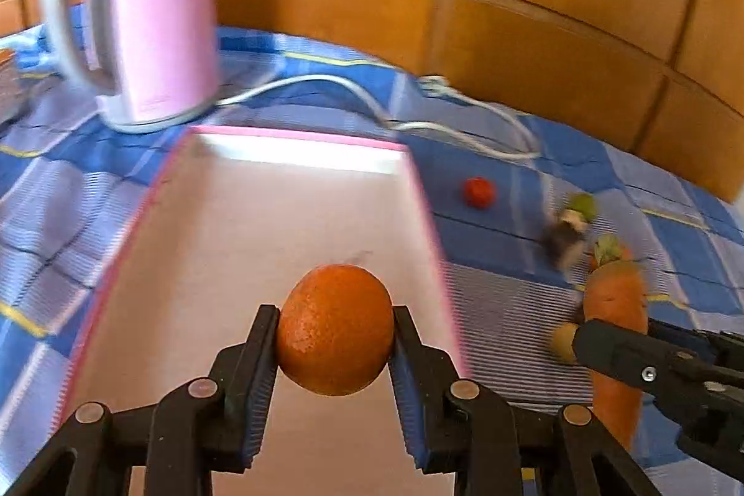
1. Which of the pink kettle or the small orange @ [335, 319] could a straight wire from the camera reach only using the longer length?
the pink kettle
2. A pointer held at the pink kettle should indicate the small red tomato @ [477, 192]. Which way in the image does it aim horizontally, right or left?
right
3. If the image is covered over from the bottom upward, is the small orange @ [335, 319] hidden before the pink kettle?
yes
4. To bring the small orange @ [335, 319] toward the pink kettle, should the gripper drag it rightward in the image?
no
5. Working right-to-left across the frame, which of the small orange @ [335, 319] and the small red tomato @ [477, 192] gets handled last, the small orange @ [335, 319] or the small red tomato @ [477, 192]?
the small orange
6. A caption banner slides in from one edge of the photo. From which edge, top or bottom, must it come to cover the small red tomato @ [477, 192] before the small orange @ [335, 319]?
top
